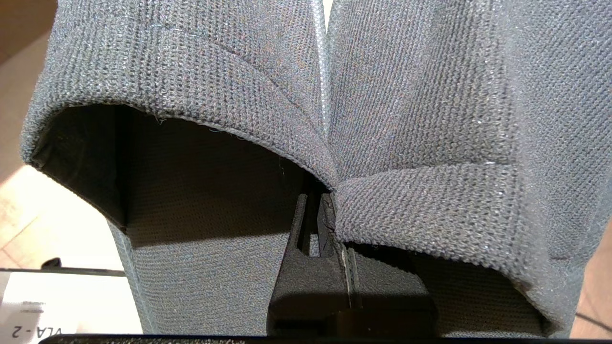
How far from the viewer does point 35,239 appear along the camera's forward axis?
25.85 inches

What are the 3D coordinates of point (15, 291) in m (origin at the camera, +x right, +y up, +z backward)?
(-0.378, -0.153, -0.397)

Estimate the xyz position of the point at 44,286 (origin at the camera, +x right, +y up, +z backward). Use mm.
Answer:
(-344, -149, -401)

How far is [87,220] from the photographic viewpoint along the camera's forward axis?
677mm

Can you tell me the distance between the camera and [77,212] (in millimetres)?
681

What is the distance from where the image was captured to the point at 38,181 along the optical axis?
69.7 centimetres

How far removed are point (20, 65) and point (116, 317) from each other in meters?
0.788

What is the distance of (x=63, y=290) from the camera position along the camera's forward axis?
1.315 feet

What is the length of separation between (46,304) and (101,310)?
0.231ft

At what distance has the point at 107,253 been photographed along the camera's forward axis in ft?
2.150

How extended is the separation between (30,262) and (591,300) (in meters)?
1.182

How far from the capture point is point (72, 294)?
0.400 m

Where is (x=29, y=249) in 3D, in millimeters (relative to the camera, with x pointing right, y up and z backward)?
(-589, -161, -650)

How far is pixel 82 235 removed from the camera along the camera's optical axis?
0.665m

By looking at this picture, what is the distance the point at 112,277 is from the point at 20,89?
2.237 ft

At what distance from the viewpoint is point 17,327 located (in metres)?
0.384
